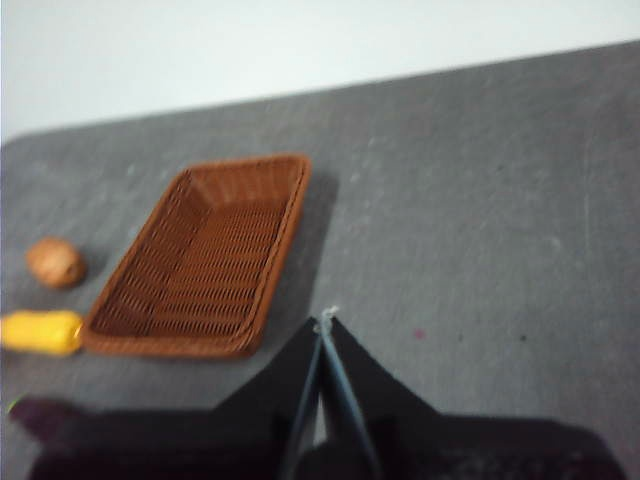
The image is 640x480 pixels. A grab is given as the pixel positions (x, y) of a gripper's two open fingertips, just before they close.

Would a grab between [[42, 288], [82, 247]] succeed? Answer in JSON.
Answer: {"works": true}

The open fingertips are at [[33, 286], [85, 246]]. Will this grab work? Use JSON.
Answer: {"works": true}

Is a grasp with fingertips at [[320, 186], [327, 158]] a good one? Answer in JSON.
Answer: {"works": false, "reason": "finger_hits_object"}

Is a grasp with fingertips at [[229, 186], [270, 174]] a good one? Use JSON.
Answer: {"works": false, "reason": "too_narrow"}

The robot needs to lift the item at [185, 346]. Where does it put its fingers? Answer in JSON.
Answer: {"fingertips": [[274, 237], [317, 236]]}

